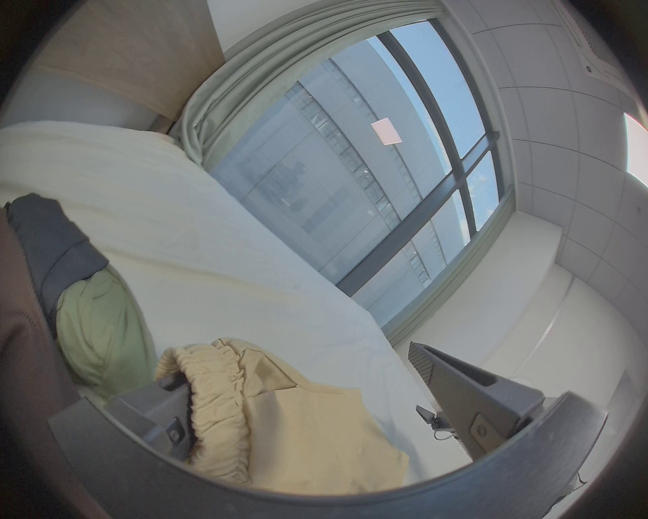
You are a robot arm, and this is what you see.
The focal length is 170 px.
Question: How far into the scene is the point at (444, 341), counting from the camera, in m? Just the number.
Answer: 1.555

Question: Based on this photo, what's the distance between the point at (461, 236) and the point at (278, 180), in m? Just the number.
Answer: 1.949

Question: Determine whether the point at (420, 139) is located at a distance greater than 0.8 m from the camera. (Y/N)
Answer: Y.

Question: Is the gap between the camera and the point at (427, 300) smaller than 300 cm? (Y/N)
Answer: Y.

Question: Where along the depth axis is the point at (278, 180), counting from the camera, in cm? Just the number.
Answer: 98.4

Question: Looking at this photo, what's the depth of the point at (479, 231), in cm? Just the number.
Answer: 156.3

